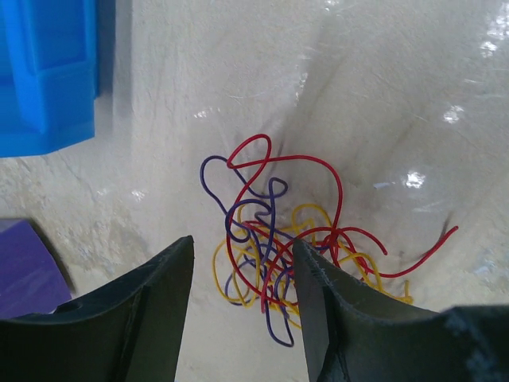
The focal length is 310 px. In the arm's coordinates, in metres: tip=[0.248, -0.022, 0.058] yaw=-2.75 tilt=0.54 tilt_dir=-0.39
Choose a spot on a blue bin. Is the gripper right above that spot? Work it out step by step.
Blue bin: at (48, 45)
Spot straight below the gripper: (275, 203)
Offset right in the image ≈ -0.092 m
Offset up in the image ≈ 0.084 m
Image right, in the arm's axes = (cos(yaw), sin(yaw)) = (cos(-2.75), sin(-2.75)) = (-0.924, -0.382)
Image up, in the arm's axes = (-sin(yaw), cos(yaw)) = (0.382, -0.924)
Move = offset right · image right + offset up · image up = -0.092 · (-0.924, -0.382) + 0.084 · (0.382, -0.924) = (0.117, -0.042) m
Goal = tip + move = (0.248, -0.022) + (0.117, -0.042) = (0.365, -0.064) m
Length of the move = √(0.117² + (-0.042)²) = 0.124 m
Lined up (within 0.02 m)? 0.124 ≥ 0.02, so no
